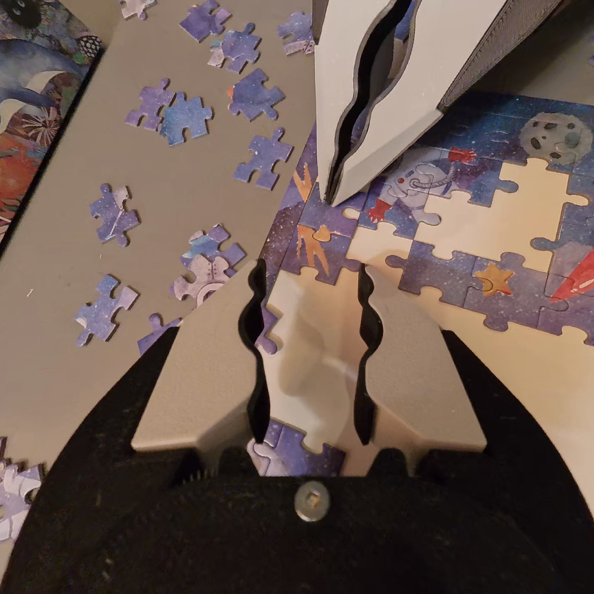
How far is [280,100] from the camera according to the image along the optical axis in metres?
0.193

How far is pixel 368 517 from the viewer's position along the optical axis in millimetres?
48

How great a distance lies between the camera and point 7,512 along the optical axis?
0.542ft

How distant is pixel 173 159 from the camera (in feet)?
0.658

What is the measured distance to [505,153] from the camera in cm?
15.1

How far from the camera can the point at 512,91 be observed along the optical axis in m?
0.158

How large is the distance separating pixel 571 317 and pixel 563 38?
6.35 inches

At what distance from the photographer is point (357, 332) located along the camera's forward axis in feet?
0.483

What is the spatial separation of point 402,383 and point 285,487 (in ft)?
0.124

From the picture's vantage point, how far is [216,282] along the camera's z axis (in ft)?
0.558

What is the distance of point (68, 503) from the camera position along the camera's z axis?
0.056 metres

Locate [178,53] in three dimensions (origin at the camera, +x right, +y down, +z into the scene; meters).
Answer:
(-0.084, -0.176, 0.223)

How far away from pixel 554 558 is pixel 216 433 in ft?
0.205

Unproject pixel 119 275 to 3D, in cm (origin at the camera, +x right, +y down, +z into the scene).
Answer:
(-10.4, -1.3, 18.8)

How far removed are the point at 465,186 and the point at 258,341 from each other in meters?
0.135

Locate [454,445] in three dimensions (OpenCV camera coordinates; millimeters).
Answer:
(33, 31, 60)

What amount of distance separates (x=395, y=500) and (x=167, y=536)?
3.6 centimetres
